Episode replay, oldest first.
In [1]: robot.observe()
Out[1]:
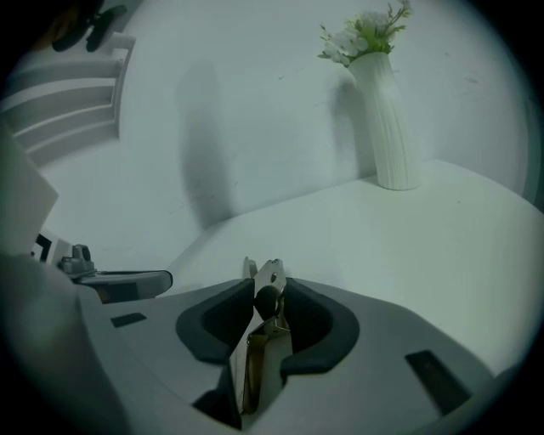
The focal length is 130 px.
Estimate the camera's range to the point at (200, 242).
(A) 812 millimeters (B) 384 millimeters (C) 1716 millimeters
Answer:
B
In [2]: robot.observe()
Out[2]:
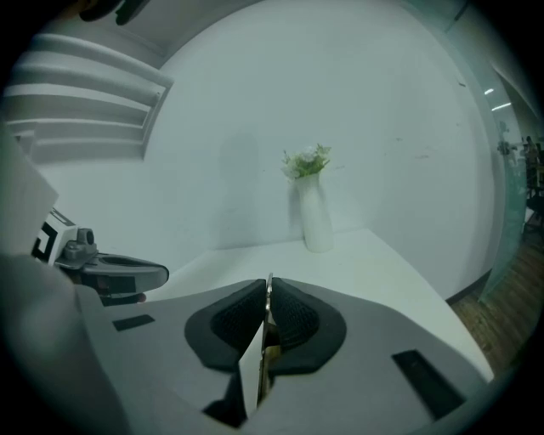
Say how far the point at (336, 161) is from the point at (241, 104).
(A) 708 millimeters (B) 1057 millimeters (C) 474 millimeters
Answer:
C
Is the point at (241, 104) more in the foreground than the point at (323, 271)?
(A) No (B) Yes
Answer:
A
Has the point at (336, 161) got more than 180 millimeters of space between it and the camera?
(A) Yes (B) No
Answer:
A
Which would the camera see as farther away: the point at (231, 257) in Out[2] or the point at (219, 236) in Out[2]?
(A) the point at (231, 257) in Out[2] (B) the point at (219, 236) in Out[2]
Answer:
B
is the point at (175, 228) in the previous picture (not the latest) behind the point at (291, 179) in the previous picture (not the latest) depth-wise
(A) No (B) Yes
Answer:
B
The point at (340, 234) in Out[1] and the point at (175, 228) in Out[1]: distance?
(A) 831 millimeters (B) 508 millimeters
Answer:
A
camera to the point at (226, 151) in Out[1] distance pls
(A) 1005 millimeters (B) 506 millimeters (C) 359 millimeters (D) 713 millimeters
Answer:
C
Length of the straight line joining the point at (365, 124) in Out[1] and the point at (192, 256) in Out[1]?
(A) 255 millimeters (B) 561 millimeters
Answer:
B
